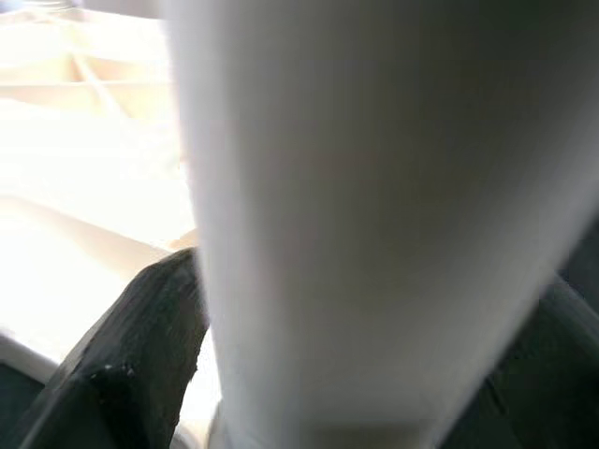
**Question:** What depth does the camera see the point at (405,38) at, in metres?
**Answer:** 0.046 m

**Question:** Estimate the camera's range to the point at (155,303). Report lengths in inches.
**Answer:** 2.6 in

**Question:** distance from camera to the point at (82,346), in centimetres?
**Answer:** 6.1 cm

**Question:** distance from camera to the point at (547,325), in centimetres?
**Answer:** 6.3 cm

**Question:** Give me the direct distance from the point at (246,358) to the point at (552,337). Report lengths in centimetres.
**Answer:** 5.2 cm

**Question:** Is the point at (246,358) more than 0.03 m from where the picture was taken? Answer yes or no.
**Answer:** yes

